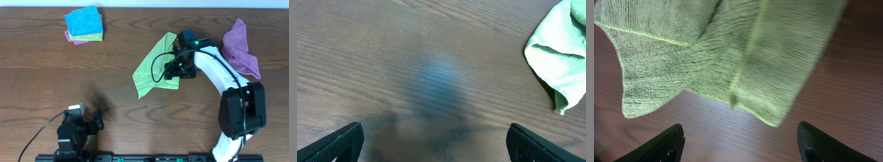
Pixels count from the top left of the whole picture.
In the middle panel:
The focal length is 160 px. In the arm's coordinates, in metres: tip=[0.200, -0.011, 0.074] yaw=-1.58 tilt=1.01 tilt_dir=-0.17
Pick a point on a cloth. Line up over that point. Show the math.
Cloth: at (562, 65)
Where the gripper would land: (412, 146)
Offset right in the image ≈ 0.268 m
Offset up in the image ≈ 0.146 m
Image right, in the arm's axes = (cos(yaw), sin(yaw)) = (cos(-1.58), sin(-1.58)) = (-0.009, -1.000)
Image up, in the arm's axes = (-sin(yaw), cos(yaw)) = (1.000, -0.009)
Move = offset right × image right + offset up × image up = 0.268 × (-0.009, -1.000) + 0.146 × (1.000, -0.009) = (0.144, -0.269) m
Target = tip + move = (0.200, -0.011) + (0.144, -0.269) = (0.344, -0.280) m
Distance to move = √(0.144² + (-0.269)²) = 0.305 m
Lined up before the move (within 0.02 m)? 0.305 ≥ 0.02, so no
